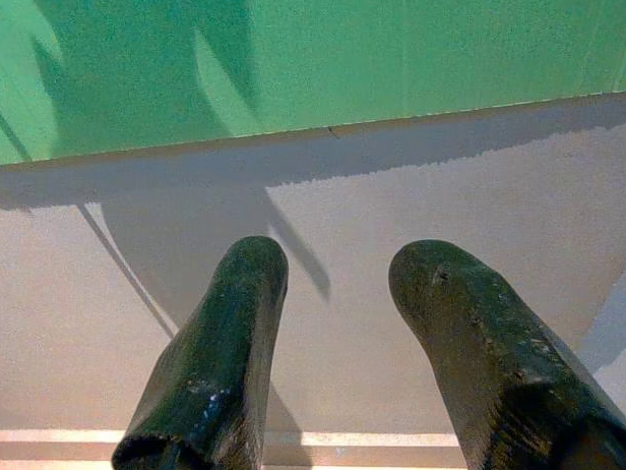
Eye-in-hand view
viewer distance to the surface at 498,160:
10.5 inches
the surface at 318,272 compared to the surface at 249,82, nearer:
the surface at 249,82
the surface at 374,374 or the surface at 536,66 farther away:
the surface at 374,374
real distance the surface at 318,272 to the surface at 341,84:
6.8 inches
